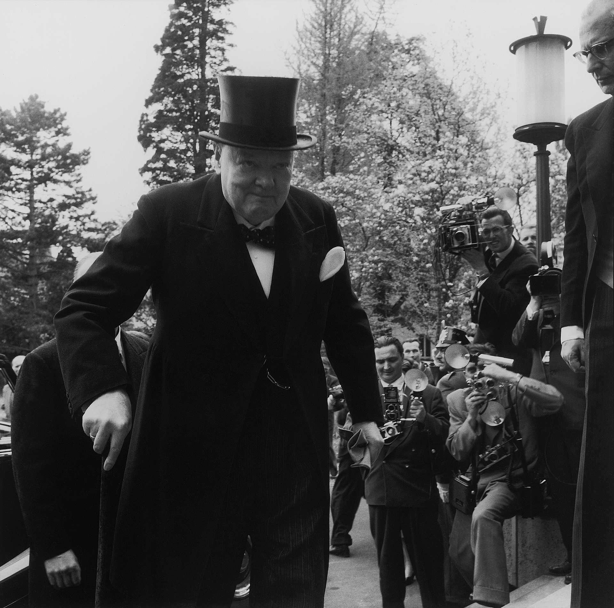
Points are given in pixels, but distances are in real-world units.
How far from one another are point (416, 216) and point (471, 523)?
14.2 m

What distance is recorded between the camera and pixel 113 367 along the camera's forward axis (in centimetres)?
205

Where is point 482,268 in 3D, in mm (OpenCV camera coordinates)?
(1096, -223, 4918)

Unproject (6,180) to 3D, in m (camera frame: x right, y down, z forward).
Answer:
(-8.64, -3.56, 22.70)

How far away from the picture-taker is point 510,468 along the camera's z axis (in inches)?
183

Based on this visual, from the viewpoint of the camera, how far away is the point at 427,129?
18.9 metres

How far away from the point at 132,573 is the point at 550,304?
299 cm

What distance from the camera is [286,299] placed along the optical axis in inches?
89.5

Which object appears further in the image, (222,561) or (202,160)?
(202,160)

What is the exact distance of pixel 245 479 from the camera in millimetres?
2178

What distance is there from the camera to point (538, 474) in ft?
15.1

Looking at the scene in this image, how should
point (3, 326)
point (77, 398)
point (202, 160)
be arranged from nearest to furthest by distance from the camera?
point (77, 398), point (202, 160), point (3, 326)

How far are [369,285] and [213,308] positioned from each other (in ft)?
60.3

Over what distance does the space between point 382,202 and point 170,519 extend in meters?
17.3

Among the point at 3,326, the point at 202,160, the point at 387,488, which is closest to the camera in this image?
the point at 387,488

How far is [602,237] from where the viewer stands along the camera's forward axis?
7.18ft

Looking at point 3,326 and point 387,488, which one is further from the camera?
point 3,326

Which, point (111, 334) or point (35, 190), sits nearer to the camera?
point (111, 334)

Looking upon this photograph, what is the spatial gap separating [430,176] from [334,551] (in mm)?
12399

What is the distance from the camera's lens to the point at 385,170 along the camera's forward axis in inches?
781

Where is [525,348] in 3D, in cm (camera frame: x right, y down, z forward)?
(132, 27, 477)

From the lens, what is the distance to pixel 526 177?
1838 cm

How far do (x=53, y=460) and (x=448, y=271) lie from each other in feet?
48.7
